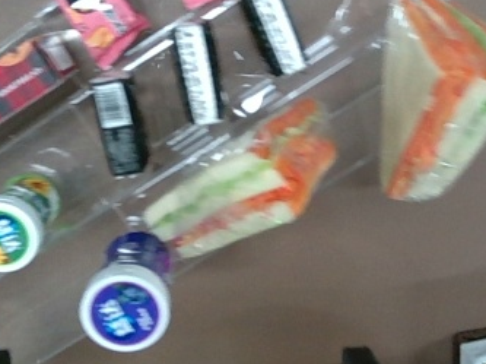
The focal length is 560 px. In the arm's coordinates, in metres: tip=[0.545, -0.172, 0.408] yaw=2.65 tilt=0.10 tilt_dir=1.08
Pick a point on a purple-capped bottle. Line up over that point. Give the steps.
Purple-capped bottle: at (124, 306)
Where the gripper would land: (203, 174)
Error right in the image ≈ -0.052 m
Error up in the image ≈ -0.081 m
Image right, in the arm's axes = (cos(yaw), sin(yaw)) = (cos(2.65), sin(2.65)) = (-0.882, 0.472)
Image up, in the arm's axes = (-sin(yaw), cos(yaw)) = (-0.472, -0.882)
Move = error right × image right + error up × image up = -0.052 × (-0.882, 0.472) + (-0.081) × (-0.472, -0.882) = (0.084, 0.047) m
New position = tip + move = (0.545, -0.172) + (0.084, 0.047) = (0.629, -0.125) m
Distance to move = √(0.084² + 0.047²) = 0.096 m
Lined up before the move (within 0.02 m)? 0.096 ≥ 0.02, so no
